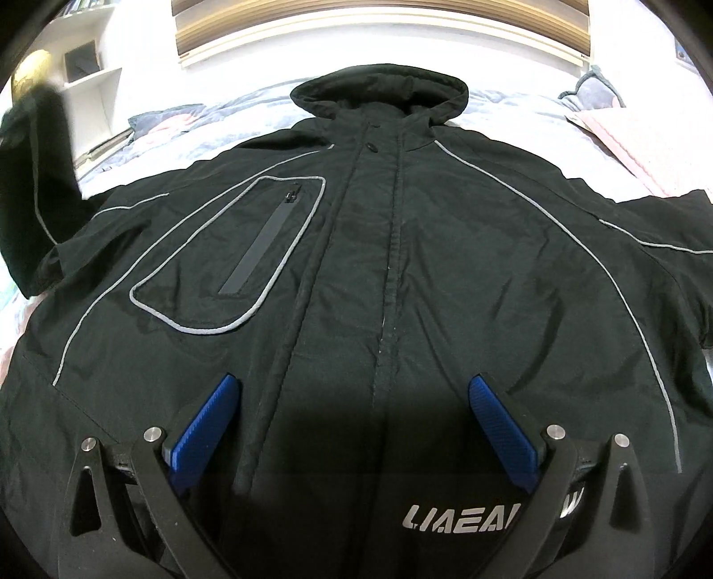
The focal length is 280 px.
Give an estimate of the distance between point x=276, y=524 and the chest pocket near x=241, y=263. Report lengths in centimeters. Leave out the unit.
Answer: 13.6
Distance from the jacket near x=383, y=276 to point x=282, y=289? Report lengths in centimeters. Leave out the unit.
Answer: 5.1
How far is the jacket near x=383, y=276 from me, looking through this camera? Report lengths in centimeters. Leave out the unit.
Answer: 13.5
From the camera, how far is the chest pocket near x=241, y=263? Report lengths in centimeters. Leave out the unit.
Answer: 15.2
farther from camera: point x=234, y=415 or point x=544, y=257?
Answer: point x=544, y=257
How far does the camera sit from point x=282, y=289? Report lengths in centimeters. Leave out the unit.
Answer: 13.5
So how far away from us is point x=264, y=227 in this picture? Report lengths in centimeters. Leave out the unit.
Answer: 17.6
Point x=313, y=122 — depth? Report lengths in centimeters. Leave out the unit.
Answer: 30.5
